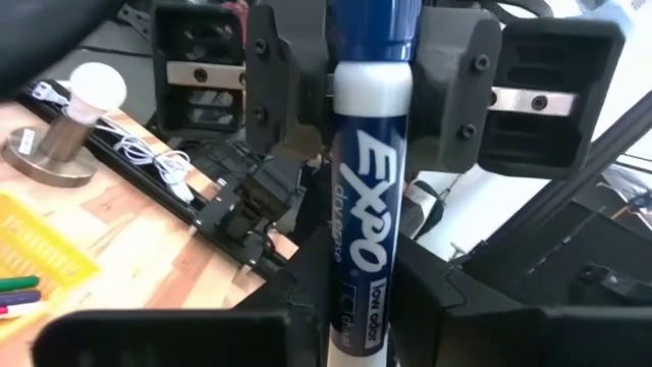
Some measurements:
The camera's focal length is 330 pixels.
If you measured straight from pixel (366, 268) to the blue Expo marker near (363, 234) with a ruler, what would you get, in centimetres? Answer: They're about 0.9 cm apart.
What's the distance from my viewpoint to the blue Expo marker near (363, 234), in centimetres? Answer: 7.5 cm from the camera.
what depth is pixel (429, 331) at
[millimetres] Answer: Roughly 65 mm.
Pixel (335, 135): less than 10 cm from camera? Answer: yep
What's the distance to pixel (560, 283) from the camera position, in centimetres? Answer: Roughly 206.0 cm.
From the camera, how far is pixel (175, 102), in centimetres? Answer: Depth: 13.9 cm.
